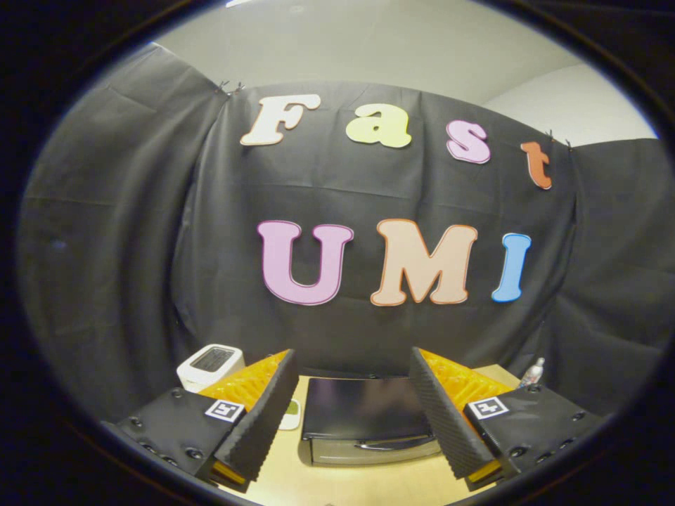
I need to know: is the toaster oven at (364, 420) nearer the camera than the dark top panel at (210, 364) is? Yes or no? Yes.
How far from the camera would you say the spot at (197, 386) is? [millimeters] 368mm.
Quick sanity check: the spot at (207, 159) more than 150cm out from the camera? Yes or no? No.
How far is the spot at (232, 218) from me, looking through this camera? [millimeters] 705mm.
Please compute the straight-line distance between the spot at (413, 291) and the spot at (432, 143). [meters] 0.60m.
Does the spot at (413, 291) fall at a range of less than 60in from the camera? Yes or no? Yes.
